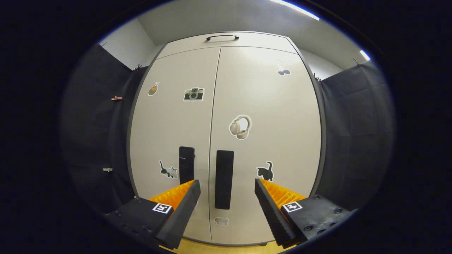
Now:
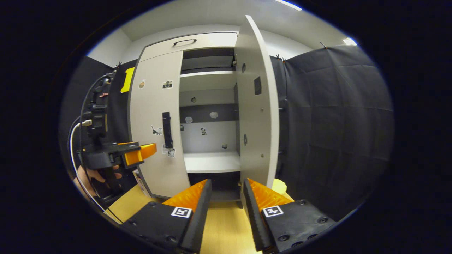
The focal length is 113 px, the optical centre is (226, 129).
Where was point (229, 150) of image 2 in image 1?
hidden
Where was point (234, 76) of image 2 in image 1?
hidden
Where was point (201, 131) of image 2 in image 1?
hidden
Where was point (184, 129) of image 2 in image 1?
hidden
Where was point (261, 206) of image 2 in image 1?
on the gripper
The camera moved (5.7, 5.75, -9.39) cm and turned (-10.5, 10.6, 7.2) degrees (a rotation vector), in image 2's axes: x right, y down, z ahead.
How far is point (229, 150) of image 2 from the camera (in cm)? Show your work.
Same point in image 1: hidden, so can't triangulate
Depth by eye ≈ 75.3 cm
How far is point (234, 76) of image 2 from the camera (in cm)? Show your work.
Same point in image 1: hidden, so can't triangulate
Depth by eye ≈ 48.8 cm
